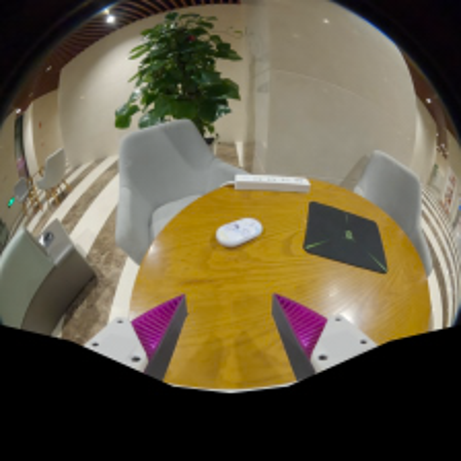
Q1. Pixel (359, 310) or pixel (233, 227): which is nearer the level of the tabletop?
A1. pixel (359, 310)

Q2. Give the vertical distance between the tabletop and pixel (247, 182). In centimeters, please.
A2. roughly 2.4cm

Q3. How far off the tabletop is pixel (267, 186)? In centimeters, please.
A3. roughly 1.5cm

